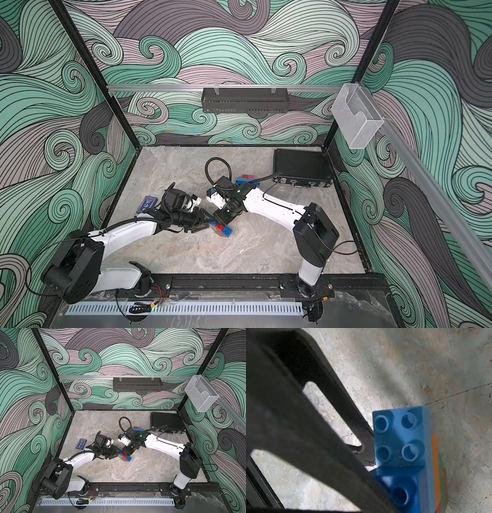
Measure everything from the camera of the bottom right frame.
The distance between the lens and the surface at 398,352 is 19 cm.
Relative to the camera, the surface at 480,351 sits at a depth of 16 cm.
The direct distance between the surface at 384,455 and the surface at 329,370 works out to 5 cm.
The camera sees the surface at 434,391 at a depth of 18 cm.
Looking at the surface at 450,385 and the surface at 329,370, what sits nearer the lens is the surface at 329,370.
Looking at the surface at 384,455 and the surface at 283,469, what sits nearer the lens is the surface at 384,455.
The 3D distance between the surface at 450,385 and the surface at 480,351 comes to 4 cm.
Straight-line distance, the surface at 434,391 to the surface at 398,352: 5 cm.
